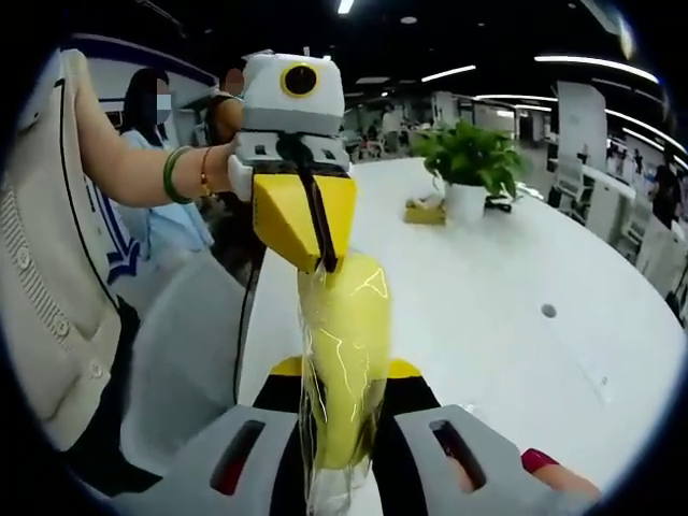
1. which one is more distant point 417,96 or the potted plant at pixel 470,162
Point 417,96.
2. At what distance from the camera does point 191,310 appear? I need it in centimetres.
34.0 centimetres or so.
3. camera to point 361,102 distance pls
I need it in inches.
Looks like 190.9 inches.
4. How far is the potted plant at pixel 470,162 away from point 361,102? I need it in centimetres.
I'd say 560.0 centimetres.
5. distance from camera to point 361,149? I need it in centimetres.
It's about 546.0 centimetres away.
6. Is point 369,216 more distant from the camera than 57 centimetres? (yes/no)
Yes.
